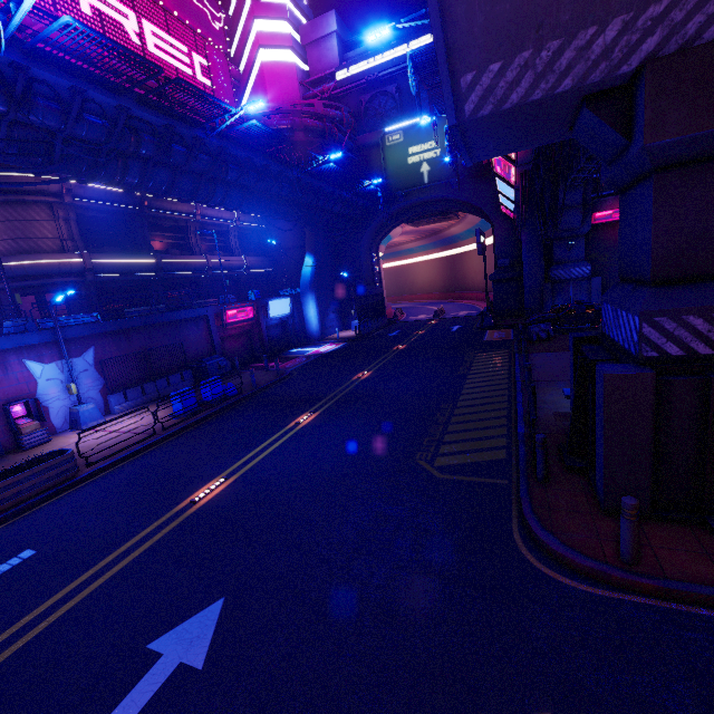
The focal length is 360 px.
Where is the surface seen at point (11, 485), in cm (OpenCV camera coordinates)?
(-961, 359, 994)

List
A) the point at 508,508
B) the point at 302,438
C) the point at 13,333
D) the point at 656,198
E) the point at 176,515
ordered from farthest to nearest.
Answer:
the point at 13,333 > the point at 302,438 > the point at 176,515 > the point at 508,508 > the point at 656,198

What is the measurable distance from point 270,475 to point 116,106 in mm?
13980

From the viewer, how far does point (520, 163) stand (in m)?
13.4

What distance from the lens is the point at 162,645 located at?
545 centimetres

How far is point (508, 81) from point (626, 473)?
703 centimetres

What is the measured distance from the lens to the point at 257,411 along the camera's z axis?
53.0ft

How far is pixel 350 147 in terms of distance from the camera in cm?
3375

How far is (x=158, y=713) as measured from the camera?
14.9ft

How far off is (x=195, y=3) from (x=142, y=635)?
1712 inches

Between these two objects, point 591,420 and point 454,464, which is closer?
point 591,420

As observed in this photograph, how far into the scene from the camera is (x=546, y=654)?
4.59m

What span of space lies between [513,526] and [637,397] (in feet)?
10.6

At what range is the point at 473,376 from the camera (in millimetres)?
16812

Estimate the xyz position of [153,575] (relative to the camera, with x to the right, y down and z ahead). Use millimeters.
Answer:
(-3959, 4241, 6941)

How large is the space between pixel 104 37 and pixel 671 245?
1479 centimetres

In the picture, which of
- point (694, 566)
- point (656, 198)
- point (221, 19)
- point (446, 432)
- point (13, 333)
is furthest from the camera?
point (221, 19)

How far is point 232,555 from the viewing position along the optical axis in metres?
7.19

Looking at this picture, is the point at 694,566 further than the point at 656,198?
No

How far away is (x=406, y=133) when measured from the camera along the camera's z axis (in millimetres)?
32625

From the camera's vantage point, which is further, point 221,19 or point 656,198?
point 221,19

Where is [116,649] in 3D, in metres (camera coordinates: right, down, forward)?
(-3.69, 4.50, 5.48)

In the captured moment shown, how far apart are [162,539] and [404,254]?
7032cm
